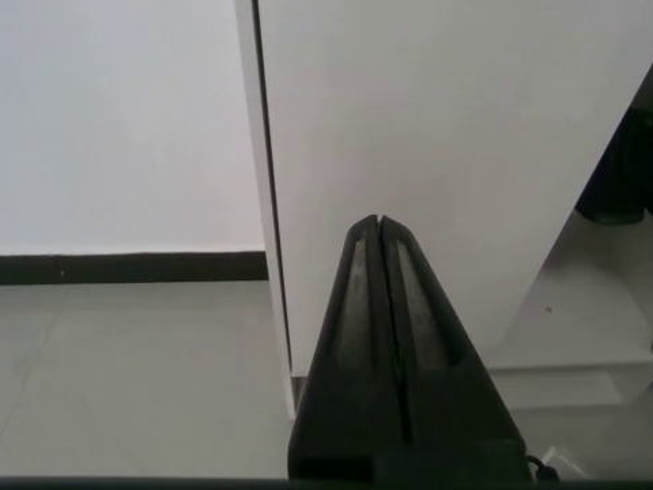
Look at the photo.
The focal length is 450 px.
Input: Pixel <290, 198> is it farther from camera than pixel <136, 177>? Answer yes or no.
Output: No.
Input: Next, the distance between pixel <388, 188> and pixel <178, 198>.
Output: The estimated distance from pixel <178, 198> to pixel <388, 188> is 37cm.
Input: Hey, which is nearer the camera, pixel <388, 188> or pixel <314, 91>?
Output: Comparing pixel <388, 188> with pixel <314, 91>, the nearer to the camera is pixel <314, 91>.
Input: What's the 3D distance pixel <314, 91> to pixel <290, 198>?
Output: The actual distance between pixel <314, 91> and pixel <290, 198> is close to 7cm.
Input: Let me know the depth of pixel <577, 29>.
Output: Seen from the camera, pixel <577, 29> lies at a depth of 22cm.
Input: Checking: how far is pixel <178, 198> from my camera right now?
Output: From where the picture was taken, pixel <178, 198> is about 58cm away.
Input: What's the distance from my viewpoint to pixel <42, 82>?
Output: From the viewpoint of this photo, pixel <42, 82> is 48cm away.
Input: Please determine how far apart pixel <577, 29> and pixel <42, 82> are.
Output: As the crow flies, pixel <577, 29> to pixel <42, 82> is 50cm.
